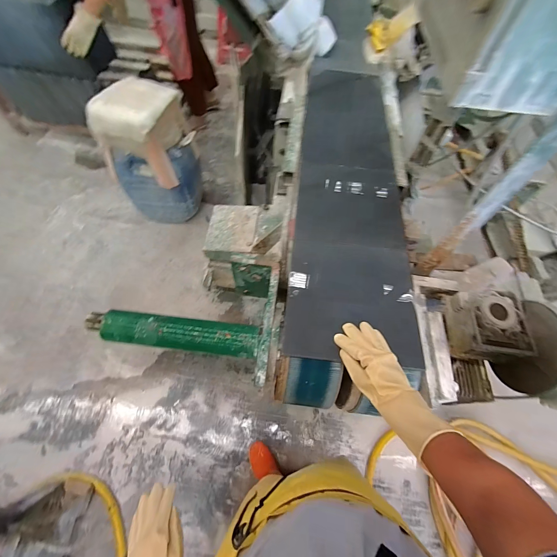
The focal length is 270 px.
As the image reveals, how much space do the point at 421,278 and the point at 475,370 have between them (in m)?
0.25

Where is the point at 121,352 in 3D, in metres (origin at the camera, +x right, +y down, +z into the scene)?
(-0.728, 0.341, 1.238)

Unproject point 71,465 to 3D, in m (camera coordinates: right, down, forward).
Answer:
(-0.815, 0.734, 1.050)

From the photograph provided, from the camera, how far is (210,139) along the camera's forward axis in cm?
207.7

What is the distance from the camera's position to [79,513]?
3.107 ft

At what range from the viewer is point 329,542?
0.861ft

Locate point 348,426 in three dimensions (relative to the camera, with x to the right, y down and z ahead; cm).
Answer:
(30.5, 64.7, 116.4)

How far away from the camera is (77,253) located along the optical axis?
1.47 metres

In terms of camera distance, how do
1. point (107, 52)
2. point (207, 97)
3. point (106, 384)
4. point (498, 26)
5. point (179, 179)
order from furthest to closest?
point (207, 97) > point (107, 52) > point (179, 179) > point (106, 384) > point (498, 26)

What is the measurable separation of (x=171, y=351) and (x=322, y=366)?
913 millimetres

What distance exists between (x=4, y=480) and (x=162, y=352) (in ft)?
2.30

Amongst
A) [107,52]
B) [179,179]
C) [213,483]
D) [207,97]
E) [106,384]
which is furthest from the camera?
[207,97]

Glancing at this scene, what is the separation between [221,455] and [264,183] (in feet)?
5.05

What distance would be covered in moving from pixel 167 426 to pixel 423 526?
1080mm

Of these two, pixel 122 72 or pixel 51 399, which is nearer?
pixel 51 399

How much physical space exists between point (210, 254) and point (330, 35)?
1.07 m

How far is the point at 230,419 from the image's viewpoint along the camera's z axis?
1158 mm

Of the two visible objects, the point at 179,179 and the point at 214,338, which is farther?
the point at 179,179

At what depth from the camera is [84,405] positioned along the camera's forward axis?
3.726 ft

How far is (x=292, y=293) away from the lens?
634 millimetres

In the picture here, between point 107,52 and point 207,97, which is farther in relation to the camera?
point 207,97

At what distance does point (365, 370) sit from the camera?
0.51m

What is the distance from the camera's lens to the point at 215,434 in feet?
3.71
